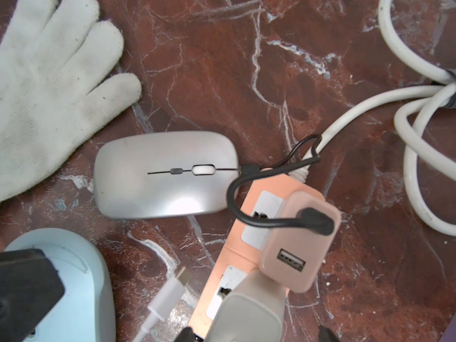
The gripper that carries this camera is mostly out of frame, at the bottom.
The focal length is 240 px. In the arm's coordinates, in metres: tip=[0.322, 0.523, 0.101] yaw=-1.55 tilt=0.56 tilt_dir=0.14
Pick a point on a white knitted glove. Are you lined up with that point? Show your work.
White knitted glove: pixel (9, 101)
Going straight down, the gripper lands at: (255, 337)
Gap right in the image ≈ -0.204 m
Gap up in the image ≈ 0.131 m
Image right, in the arm's axes = (cos(yaw), sin(yaw)) = (cos(-1.55), sin(-1.55)) = (0.021, -1.000)
Image up, in the arm's axes = (-sin(yaw), cos(yaw)) = (1.000, 0.021)
Move = gap right × image right + gap up × image up = -0.204 × (0.021, -1.000) + 0.131 × (1.000, 0.021) = (0.127, 0.207) m
Target = tip + move = (0.322, 0.523) + (0.127, 0.207) = (0.449, 0.730) m
Distance to move = √(0.127² + 0.207²) = 0.243 m
Lined up (within 0.02 m)? 0.243 ≥ 0.02, so no
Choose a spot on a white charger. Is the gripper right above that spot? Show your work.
White charger: pixel (243, 318)
Going straight down, the gripper lands at: (255, 337)
Gap right in the image ≈ -0.004 m
Gap up in the image ≈ 0.009 m
Image right, in the arm's axes = (cos(yaw), sin(yaw)) = (cos(-1.55), sin(-1.55)) = (0.021, -1.000)
Image up, in the arm's axes = (-sin(yaw), cos(yaw)) = (1.000, 0.021)
Move = gap right × image right + gap up × image up = -0.004 × (0.021, -1.000) + 0.009 × (1.000, 0.021) = (0.009, 0.004) m
Target = tip + move = (0.322, 0.523) + (0.009, 0.004) = (0.331, 0.527) m
Distance to move = √(0.009² + 0.004²) = 0.010 m
Lined up (within 0.02 m)? 0.010 < 0.02, so yes
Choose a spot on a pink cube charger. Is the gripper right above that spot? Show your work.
Pink cube charger: pixel (302, 239)
Going straight down, the gripper lands at: (255, 337)
Gap right in the image ≈ 0.020 m
Gap up in the image ≈ 0.035 m
Image right, in the arm's axes = (cos(yaw), sin(yaw)) = (cos(-1.55), sin(-1.55)) = (0.021, -1.000)
Image up, in the arm's axes = (-sin(yaw), cos(yaw)) = (1.000, 0.021)
Move = gap right × image right + gap up × image up = 0.020 × (0.021, -1.000) + 0.035 × (1.000, 0.021) = (0.035, -0.019) m
Target = tip + move = (0.322, 0.523) + (0.035, -0.019) = (0.357, 0.504) m
Distance to move = √(0.035² + (-0.019)²) = 0.040 m
Lined up (within 0.02 m)? 0.040 ≥ 0.02, so no
